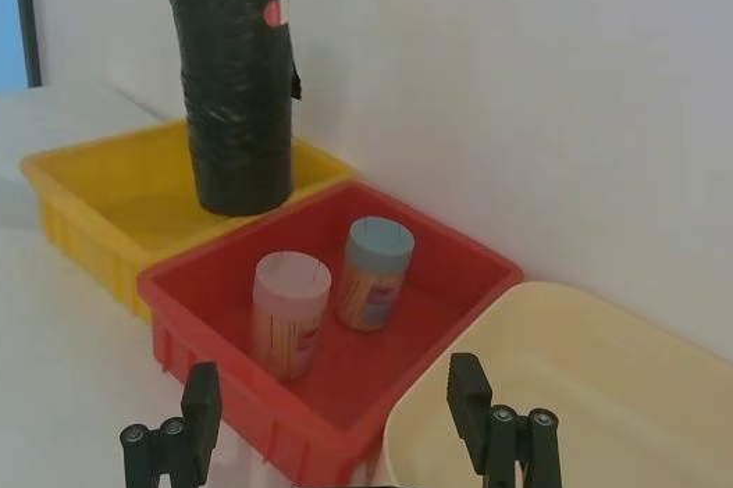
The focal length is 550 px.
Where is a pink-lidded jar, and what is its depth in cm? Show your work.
Pixel: (292, 282)
Edges: (255, 311), (320, 321)
Apparent span = sqrt((320 - 255)**2 + (321 - 311)**2) = 66 px
Physical span ~ 4.2 cm
Depth = focal length * physical span / apparent span = 550 * 4.2 / 66 = 35.0 cm
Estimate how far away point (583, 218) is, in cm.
40.4
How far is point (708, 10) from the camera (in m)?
0.309
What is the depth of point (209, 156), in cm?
26.3
